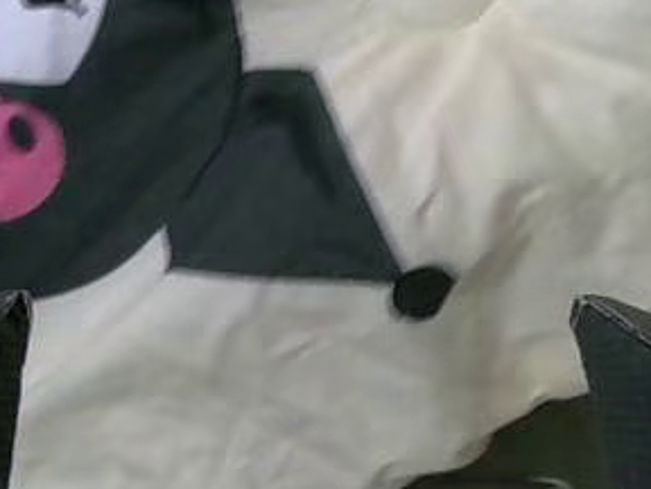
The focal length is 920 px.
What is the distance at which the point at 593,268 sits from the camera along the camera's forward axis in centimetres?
25.8

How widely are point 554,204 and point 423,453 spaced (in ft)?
0.247

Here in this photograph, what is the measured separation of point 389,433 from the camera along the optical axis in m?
0.251

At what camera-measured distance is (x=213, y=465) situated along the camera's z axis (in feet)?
0.797

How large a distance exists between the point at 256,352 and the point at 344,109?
6.9 centimetres

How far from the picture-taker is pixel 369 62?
25.4 cm

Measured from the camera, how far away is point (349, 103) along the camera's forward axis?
251mm

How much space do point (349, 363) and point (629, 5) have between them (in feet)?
0.397

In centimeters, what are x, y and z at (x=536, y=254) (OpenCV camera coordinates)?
(5.6, 0.3, 25.5)

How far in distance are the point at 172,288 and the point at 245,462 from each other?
49mm

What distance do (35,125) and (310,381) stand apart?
10.7 centimetres

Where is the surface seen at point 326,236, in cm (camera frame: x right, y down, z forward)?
(0.0, -0.2, 24.5)

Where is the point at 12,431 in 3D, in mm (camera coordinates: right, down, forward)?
(-35, 21, 99)

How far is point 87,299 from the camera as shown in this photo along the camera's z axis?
0.245 m

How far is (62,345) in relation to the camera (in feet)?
0.813

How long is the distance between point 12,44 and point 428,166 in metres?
0.126

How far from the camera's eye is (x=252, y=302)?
0.243 metres

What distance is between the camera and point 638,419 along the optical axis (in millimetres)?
102
